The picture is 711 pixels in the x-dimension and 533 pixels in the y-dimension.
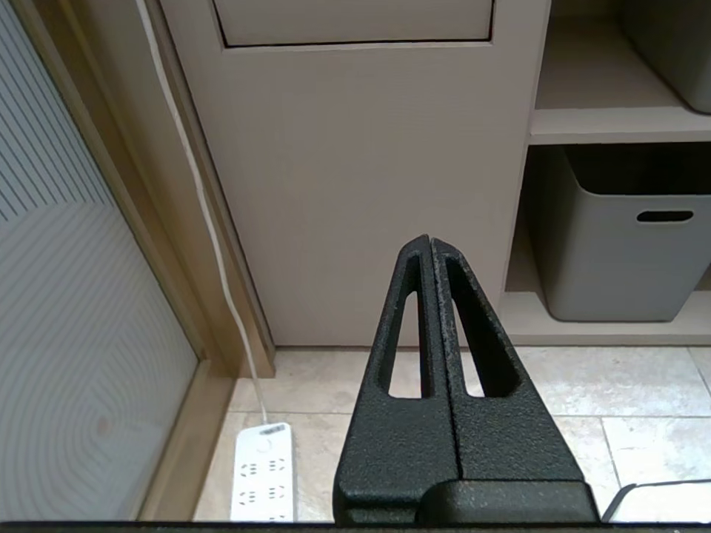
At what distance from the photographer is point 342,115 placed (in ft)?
1.90

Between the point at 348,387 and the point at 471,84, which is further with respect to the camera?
the point at 348,387

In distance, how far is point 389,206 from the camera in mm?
665

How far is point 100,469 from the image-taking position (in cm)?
55.3

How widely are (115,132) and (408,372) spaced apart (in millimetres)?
582

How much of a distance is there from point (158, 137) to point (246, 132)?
0.326ft

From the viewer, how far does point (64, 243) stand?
19.78 inches

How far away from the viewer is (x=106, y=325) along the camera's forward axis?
1.855 feet

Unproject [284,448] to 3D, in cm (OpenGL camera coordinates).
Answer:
(-10.8, -27.8, -74.4)

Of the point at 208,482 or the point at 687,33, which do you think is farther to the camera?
the point at 208,482

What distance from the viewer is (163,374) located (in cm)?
67.7

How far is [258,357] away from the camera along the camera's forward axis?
840 millimetres

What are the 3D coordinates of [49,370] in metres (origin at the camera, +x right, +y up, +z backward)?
(-0.294, -0.101, -0.483)

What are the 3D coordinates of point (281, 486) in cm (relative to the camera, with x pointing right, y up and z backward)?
(-10.6, -31.9, -70.1)

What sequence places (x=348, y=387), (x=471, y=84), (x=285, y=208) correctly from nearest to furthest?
(x=471, y=84), (x=285, y=208), (x=348, y=387)

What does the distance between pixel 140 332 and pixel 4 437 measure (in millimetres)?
207

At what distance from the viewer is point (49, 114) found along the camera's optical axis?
483mm

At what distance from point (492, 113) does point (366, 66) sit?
0.511ft

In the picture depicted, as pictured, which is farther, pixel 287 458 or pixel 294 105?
pixel 287 458

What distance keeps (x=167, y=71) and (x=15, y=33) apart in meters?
0.13

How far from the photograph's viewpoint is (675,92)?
634 millimetres

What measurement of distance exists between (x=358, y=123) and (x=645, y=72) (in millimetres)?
449

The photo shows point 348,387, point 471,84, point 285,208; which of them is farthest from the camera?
point 348,387
